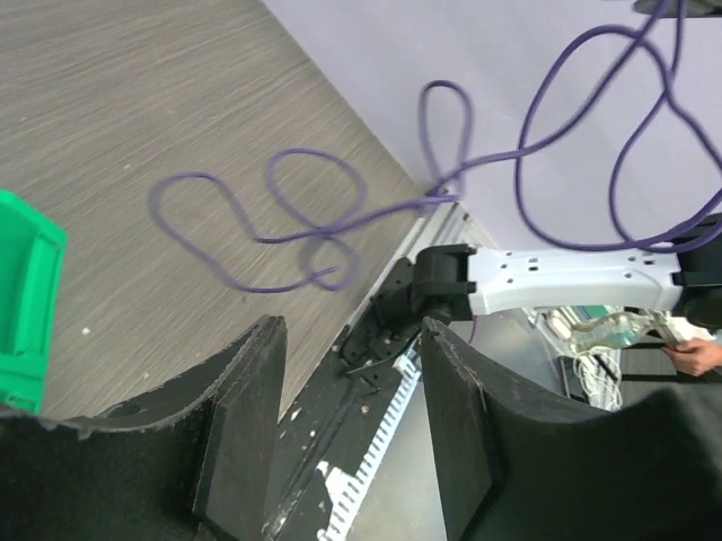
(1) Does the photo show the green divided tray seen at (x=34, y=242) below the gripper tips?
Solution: No.
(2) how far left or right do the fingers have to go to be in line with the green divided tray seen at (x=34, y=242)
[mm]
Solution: That's 243 millimetres left.
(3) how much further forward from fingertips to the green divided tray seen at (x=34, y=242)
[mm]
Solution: About 150 millimetres.
